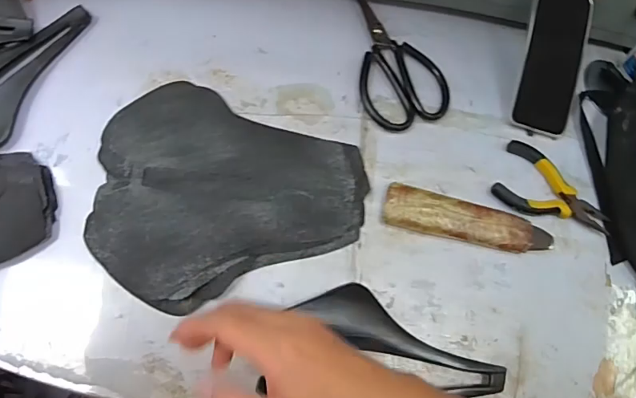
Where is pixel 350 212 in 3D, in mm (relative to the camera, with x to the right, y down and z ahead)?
(31, 13, 470)

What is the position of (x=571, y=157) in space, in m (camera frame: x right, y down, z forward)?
(0.297, -0.036, 0.518)

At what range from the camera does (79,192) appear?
449 millimetres

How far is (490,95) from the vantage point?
53.1cm

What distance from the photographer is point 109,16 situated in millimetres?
509

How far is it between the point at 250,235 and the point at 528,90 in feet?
1.082

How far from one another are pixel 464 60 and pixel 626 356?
1.296 ft

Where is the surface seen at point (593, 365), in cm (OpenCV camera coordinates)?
(30.9, 18.7, 45.8)

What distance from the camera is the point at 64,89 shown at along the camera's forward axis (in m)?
0.484

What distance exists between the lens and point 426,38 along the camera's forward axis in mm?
537

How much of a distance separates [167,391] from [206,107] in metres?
0.285

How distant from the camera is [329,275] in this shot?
0.460m

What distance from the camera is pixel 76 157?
0.461 meters

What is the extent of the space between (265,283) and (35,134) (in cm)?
29.3

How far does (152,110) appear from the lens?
18.99 inches

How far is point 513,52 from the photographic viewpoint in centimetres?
56.0

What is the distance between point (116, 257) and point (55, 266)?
6.5 centimetres
